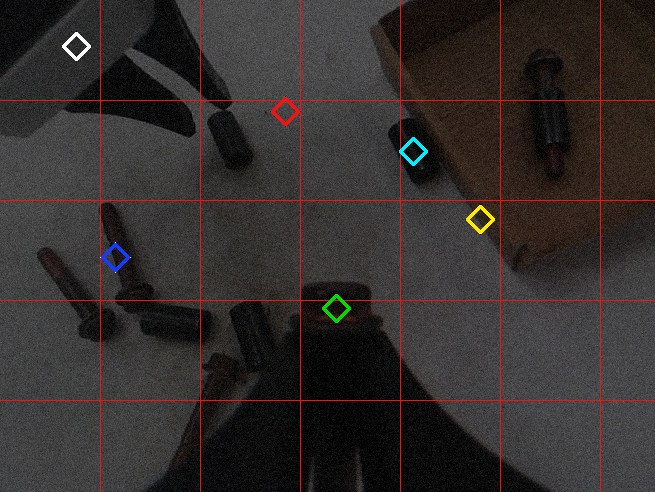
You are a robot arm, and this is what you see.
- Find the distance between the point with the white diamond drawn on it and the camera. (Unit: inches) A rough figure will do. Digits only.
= 6
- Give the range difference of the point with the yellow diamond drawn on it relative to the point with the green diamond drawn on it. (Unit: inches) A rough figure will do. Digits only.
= 7
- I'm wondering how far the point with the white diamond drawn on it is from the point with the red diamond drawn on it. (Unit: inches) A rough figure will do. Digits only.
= 8
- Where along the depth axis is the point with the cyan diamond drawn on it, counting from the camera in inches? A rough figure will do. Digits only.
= 12
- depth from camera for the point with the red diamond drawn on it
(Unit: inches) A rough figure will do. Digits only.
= 13
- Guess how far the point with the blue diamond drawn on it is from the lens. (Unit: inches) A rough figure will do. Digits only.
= 12
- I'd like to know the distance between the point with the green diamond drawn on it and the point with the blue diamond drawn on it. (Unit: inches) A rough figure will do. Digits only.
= 9
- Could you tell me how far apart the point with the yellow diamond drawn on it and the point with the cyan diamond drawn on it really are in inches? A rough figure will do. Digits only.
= 2
